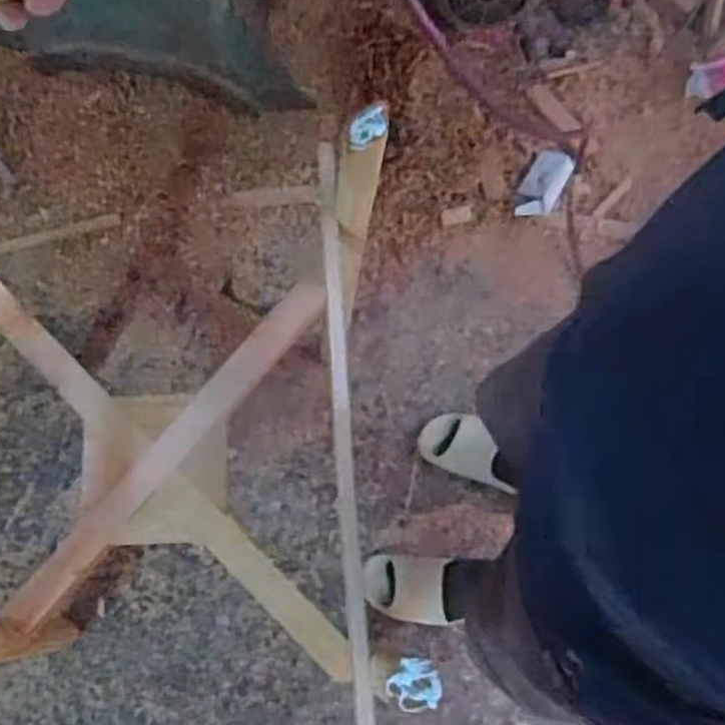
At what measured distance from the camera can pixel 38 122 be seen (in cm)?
137.5

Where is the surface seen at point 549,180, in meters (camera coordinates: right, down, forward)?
(0.344, -0.333, 1.492)

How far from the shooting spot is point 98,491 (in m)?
0.97

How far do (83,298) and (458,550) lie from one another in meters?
0.80

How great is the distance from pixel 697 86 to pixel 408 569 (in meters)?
1.09

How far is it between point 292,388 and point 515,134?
2.162 feet

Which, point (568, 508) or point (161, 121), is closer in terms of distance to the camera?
point (568, 508)

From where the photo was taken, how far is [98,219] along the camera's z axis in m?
1.41

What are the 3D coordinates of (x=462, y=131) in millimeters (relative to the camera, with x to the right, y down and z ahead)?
(182, -431, 1508)

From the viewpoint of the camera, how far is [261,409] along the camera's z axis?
1.34m

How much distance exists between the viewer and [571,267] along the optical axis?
1.49 metres

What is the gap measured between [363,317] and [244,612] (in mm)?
567

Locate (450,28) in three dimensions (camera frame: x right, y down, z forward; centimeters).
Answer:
(15.9, -62.8, 152.6)

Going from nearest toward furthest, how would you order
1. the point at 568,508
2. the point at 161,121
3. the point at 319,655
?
the point at 568,508 → the point at 319,655 → the point at 161,121

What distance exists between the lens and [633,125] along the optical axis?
1.60 m

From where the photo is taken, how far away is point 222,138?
4.726 feet

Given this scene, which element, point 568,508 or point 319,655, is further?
point 319,655

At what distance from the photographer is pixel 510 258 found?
148.4cm

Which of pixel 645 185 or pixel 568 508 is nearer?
pixel 568 508

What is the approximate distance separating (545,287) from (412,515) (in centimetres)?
51.3

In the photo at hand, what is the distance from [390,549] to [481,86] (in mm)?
906

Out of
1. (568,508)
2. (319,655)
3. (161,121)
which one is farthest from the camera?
(161,121)

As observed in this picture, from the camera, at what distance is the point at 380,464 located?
1334 mm
